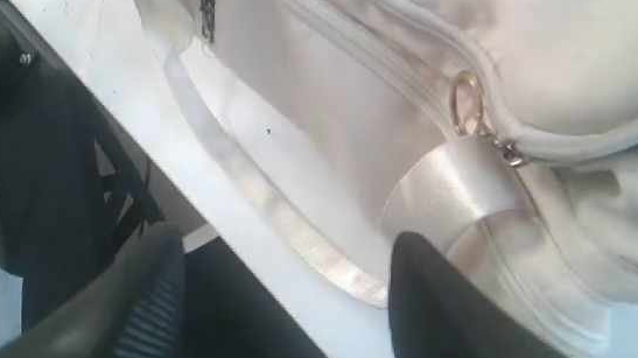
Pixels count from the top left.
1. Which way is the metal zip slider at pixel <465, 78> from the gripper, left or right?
Right.
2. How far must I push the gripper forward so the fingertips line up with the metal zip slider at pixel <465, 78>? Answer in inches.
5.0 in.
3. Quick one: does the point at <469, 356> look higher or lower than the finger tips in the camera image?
Lower.
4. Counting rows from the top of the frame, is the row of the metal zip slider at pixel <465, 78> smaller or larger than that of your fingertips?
Smaller.
